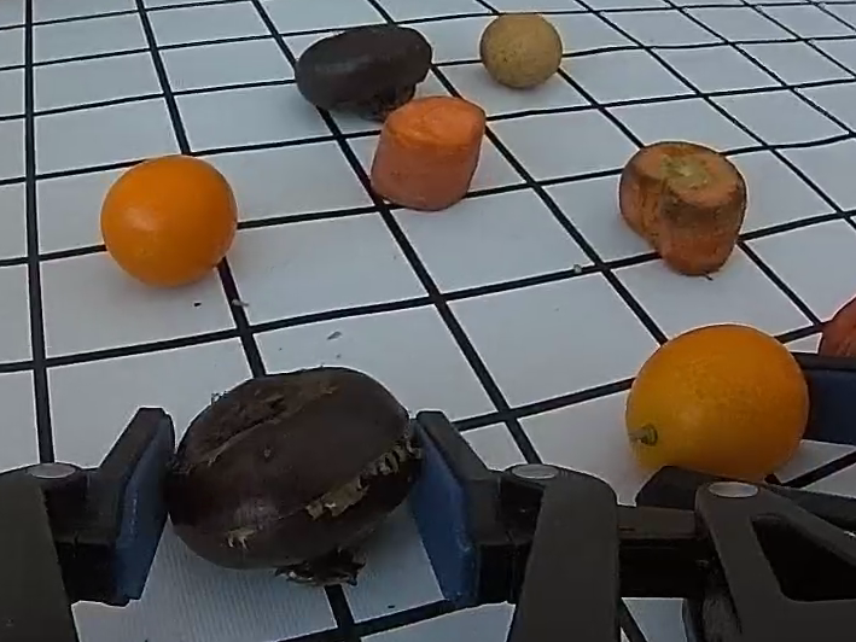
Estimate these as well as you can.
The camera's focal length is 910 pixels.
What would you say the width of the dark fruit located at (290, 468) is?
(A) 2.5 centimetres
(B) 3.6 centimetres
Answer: B
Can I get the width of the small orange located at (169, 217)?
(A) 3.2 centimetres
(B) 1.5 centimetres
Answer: A
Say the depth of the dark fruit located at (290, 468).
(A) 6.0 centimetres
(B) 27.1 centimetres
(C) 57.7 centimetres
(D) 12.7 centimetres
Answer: D
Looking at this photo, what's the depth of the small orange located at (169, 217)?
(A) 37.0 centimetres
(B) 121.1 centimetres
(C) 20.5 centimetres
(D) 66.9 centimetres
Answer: C
